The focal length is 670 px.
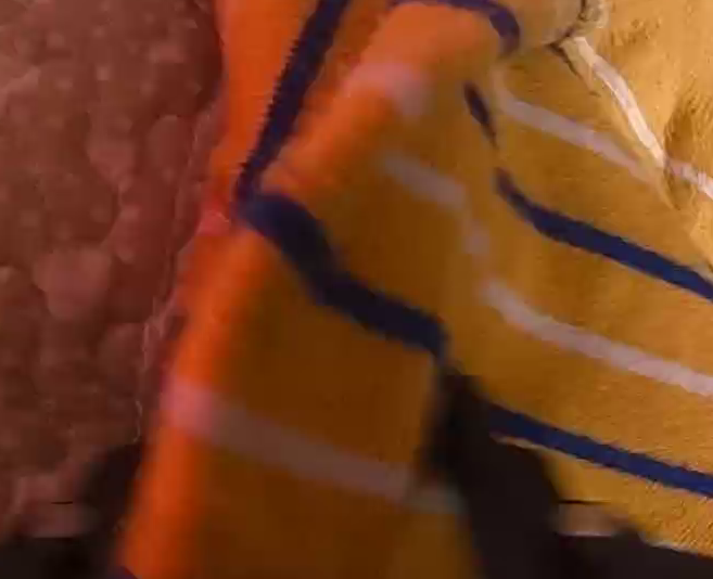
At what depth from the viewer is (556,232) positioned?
0.125m

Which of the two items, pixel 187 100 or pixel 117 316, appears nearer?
pixel 117 316

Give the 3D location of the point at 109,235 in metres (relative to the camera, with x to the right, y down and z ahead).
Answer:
(-0.047, -0.010, 0.119)

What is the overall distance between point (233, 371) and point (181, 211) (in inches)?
2.40

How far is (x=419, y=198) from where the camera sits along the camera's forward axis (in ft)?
0.292

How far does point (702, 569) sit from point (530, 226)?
7.2 centimetres

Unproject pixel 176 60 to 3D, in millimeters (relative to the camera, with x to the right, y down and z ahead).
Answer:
(-40, -51, 139)

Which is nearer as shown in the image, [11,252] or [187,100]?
[11,252]

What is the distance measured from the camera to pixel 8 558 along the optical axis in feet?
0.233

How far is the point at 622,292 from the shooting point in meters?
0.126

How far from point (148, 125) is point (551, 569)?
0.111m

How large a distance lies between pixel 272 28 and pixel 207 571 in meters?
0.097

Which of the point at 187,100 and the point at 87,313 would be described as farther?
the point at 187,100

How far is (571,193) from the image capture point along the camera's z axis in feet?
0.418

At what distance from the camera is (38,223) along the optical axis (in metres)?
0.111

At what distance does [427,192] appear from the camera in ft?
0.295

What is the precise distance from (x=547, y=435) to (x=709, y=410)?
0.133ft

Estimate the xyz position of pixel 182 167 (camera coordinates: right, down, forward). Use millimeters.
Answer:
(-36, -25, 132)

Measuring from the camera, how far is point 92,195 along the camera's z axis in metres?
0.119

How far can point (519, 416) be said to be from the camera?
113 mm

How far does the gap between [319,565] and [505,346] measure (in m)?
0.054
